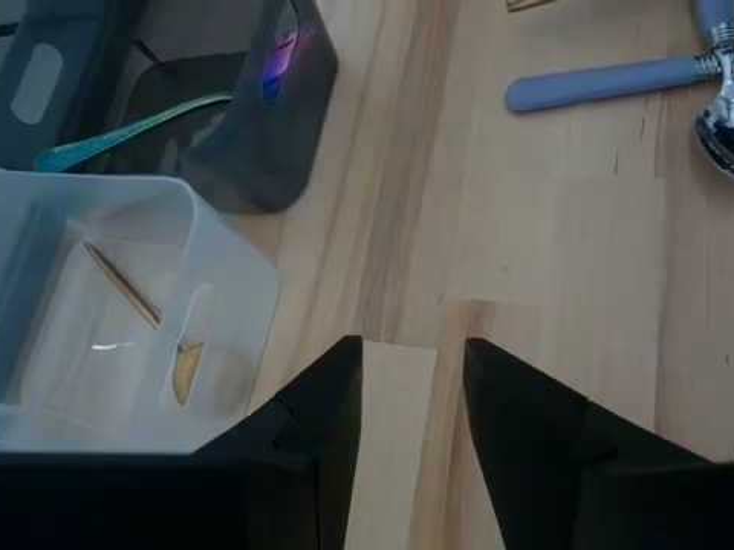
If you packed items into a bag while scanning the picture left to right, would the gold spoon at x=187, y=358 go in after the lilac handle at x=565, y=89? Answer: no
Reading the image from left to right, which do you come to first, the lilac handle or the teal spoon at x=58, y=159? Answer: the teal spoon
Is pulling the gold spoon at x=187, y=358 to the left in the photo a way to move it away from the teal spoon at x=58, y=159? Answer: no
